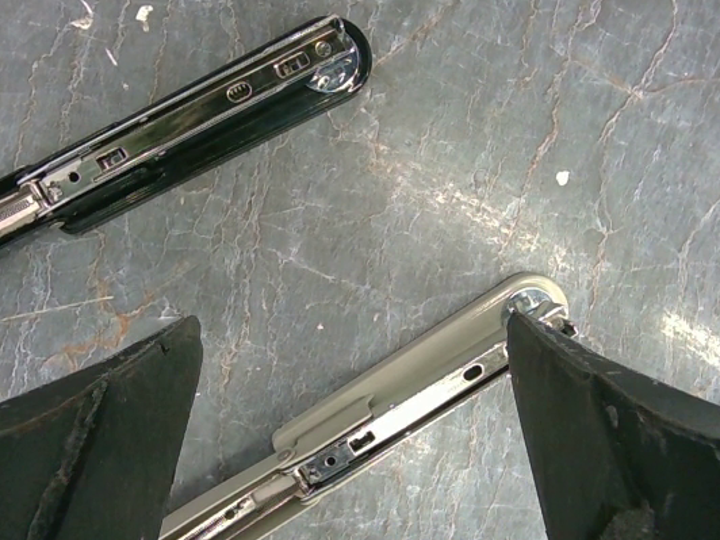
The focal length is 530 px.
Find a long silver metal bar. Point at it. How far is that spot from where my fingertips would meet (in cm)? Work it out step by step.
Where the fingertips would meet: pixel (351, 330), depth ≈ 14.9 cm
Long silver metal bar: pixel (450, 364), depth ≈ 23.4 cm
Ahead = object depth − fingertip depth = 23.4 − 14.9 = 8.5 cm
Right of the fingertips ≈ 4.2 cm
Down from the fingertips ≈ 2.6 cm
Total distance = √(ahead² + right² + down²) = √(8.5² + 4.2² + 2.6²) = 9.8 cm
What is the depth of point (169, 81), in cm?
22.8
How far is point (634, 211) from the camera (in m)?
0.263
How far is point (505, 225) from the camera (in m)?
0.254
